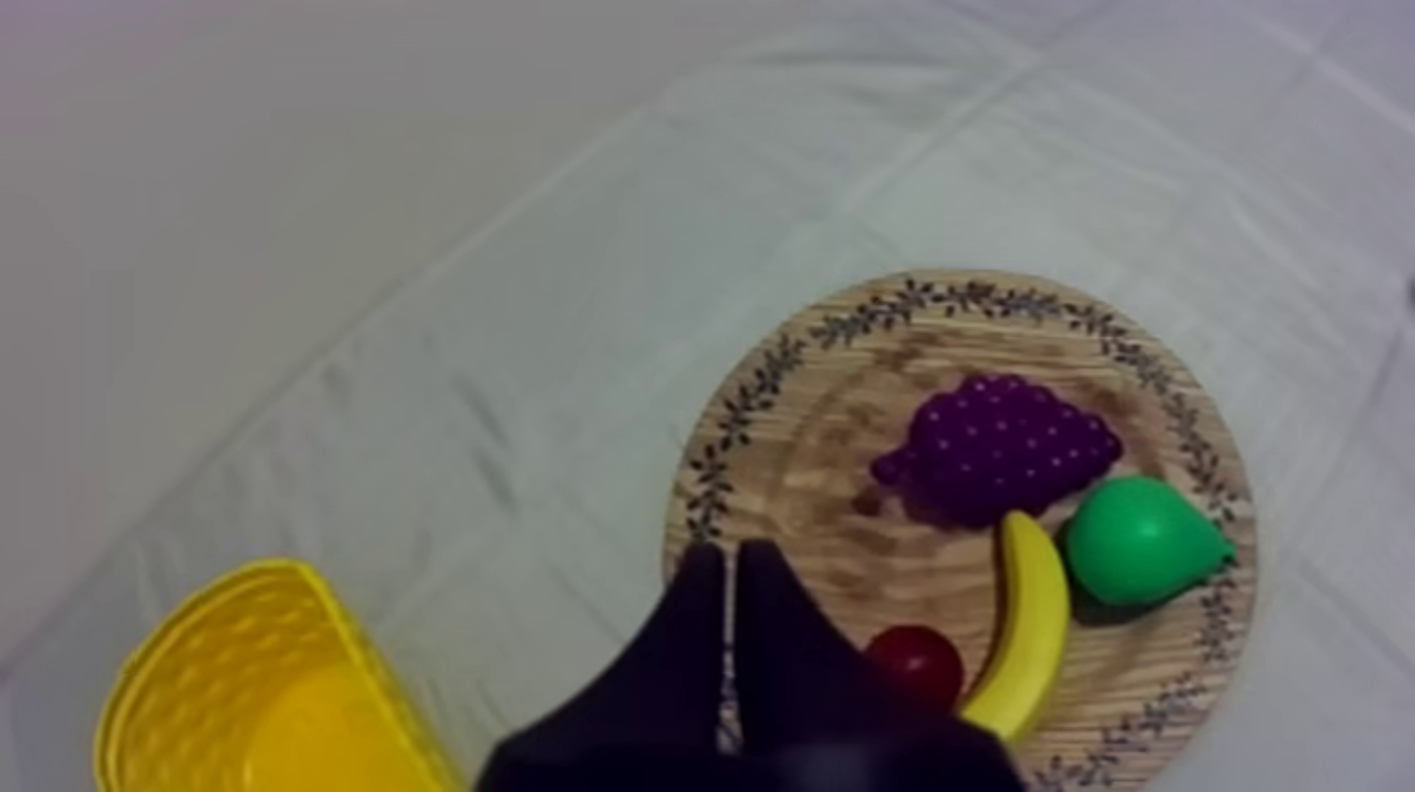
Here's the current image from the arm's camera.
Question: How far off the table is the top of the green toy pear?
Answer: The top of the green toy pear is 5.7 centimeters above the table.

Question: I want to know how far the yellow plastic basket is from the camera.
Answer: From the viewpoint of this photo, the yellow plastic basket is 41.8 centimeters away.

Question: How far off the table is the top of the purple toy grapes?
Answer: The top of the purple toy grapes is 5.2 centimeters above the table.

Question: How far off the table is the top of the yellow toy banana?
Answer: Measured up from the table, the highest point of the yellow toy banana is at 3.7 centimeters.

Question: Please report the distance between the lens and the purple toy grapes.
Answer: The distance from the camera to the purple toy grapes comes out to 38.6 centimeters.

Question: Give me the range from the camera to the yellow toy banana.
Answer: The camera sees the yellow toy banana at a depth of 34.2 centimeters.

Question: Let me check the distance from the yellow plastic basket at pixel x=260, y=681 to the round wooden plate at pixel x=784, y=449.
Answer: The distance of the yellow plastic basket at pixel x=260, y=681 from the round wooden plate at pixel x=784, y=449 is about 34.6 centimeters.

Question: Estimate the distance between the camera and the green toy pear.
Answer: Measured from the camera, the green toy pear is 34.2 centimeters away.

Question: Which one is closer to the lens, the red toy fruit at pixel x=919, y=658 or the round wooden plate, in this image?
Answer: Of the red toy fruit at pixel x=919, y=658 and the round wooden plate, the shallower in depth is the red toy fruit.

